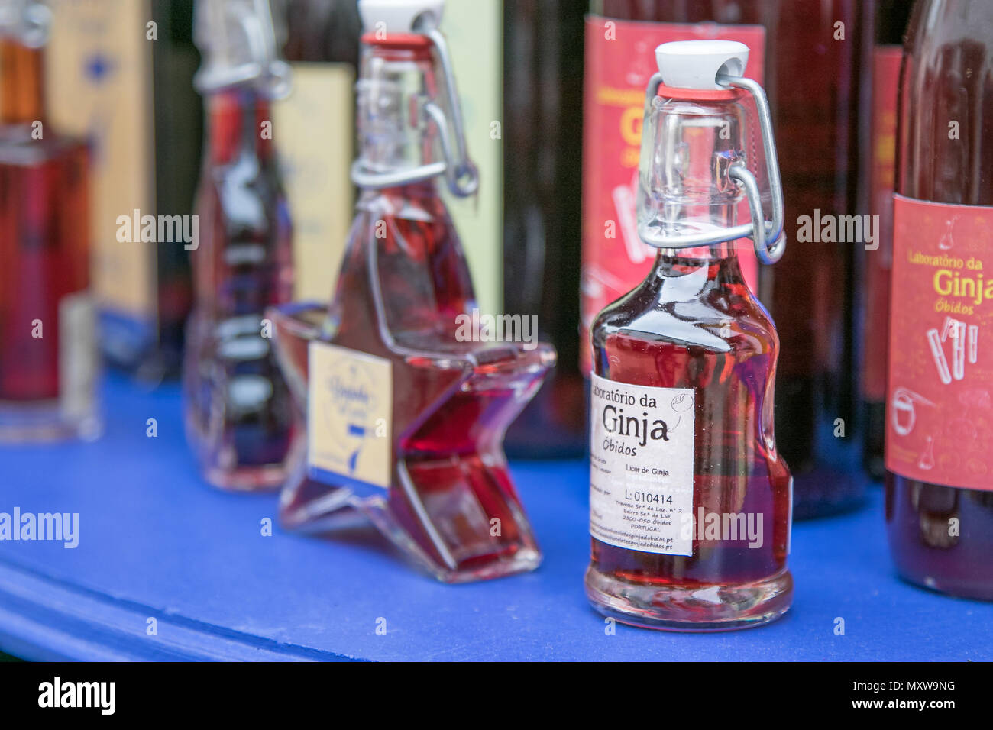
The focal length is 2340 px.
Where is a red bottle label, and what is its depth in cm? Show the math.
Position in the image: (622, 151)
Opposite edges: (583, 372), (654, 23)
Size in pixels = √((654 − 583)² + (372 − 23)²) = 356 px
Actual size ≈ 9.2 cm
Distance = focal length × actual size / size in pixels = 2340 × 9.2 / 356 = 60.5 cm
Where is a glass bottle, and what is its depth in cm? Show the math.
Position in the image: (693, 370)
Opposite edges: (681, 628), (705, 40)
Size in pixels = √((705 − 681)² + (628 − 40)²) = 588 px
Actual size ≈ 13.0 cm
Distance = focal length × actual size / size in pixels = 2340 × 13.0 / 588 = 51.7 cm
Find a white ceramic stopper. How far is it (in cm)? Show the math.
Position in the image: (700, 62)
Opposite edges: (658, 66), (747, 58)
Size in pixels = √((747 − 658)² + (66 − 58)²) = 89 px
Actual size ≈ 1.9 cm
Distance = focal length × actual size / size in pixels = 2340 × 1.9 / 89 = 50.0 cm
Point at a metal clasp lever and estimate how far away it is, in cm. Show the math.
Position in the image: (748, 182)
Opposite edges: (732, 76), (761, 261)
Size in pixels = √((761 − 732)² + (261 − 76)²) = 187 px
Actual size ≈ 4.1 cm
Distance = focal length × actual size / size in pixels = 2340 × 4.1 / 187 = 51.3 cm
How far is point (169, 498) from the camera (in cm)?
63.5
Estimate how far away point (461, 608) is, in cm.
54.2
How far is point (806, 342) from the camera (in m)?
0.593
